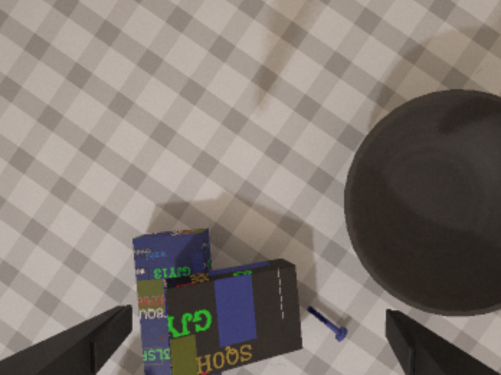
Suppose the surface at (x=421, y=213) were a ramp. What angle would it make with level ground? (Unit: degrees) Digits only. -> 0
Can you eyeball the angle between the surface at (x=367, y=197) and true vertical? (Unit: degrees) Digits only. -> 49
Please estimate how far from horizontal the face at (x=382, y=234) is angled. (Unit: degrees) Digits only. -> 38
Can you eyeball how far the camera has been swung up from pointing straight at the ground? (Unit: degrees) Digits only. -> 7
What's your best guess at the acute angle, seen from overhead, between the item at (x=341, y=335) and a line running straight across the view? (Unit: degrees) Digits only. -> 38
